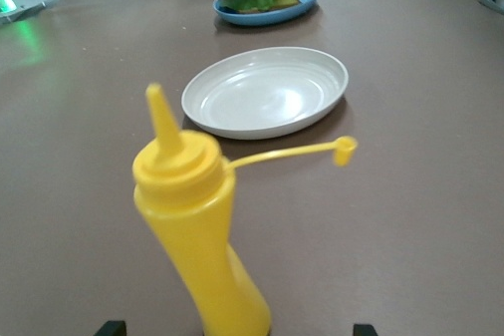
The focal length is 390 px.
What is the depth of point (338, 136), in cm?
40.8
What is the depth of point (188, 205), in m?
0.160
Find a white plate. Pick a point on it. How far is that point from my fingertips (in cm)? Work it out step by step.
Where the fingertips would meet: pixel (243, 331), depth ≈ 16.4 cm
White plate: pixel (267, 92), depth ≈ 48.5 cm
Ahead = object depth − fingertip depth = 48.5 − 16.4 = 32.1 cm
Right of the fingertips ≈ 1.0 cm
Down from the fingertips ≈ -18.4 cm
Total distance = √(ahead² + right² + down²) = √(32.1² + 1.0² + (-18.4)²) = 37.0 cm
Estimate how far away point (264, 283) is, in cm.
28.8
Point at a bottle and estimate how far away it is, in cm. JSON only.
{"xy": [184, 178], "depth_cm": 15.5}
